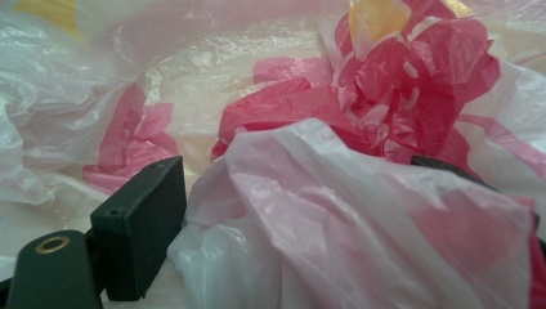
pixel 432,192 distance from viewpoint (inches)	2.5
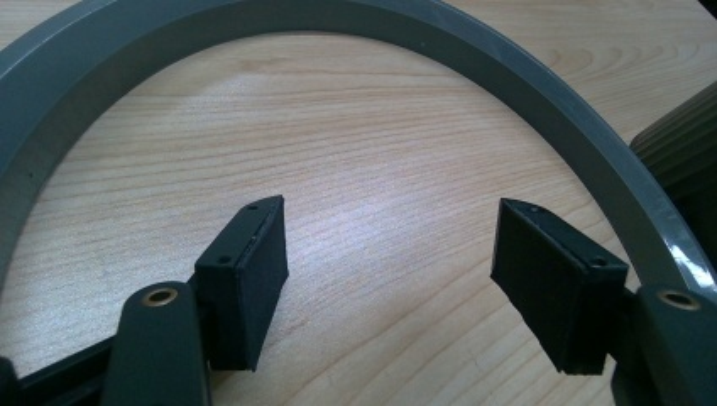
pixel 288,367 distance from viewpoint (inches)	3.8
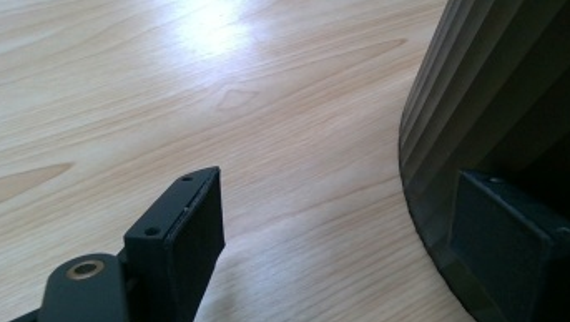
pixel 238,60 distance from viewpoint (inches)	7.2
